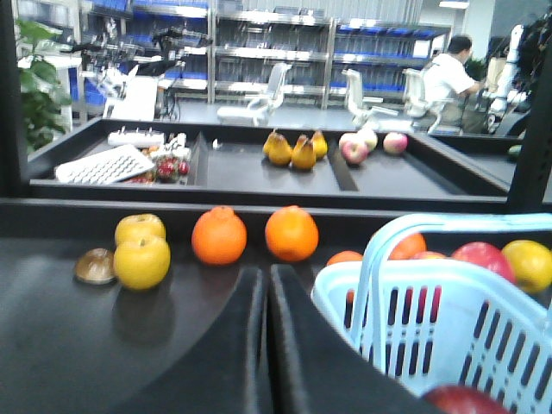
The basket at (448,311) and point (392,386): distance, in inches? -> 17.3
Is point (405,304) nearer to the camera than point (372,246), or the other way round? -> point (372,246)
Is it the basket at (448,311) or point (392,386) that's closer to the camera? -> point (392,386)
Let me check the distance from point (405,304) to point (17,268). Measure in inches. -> 22.4
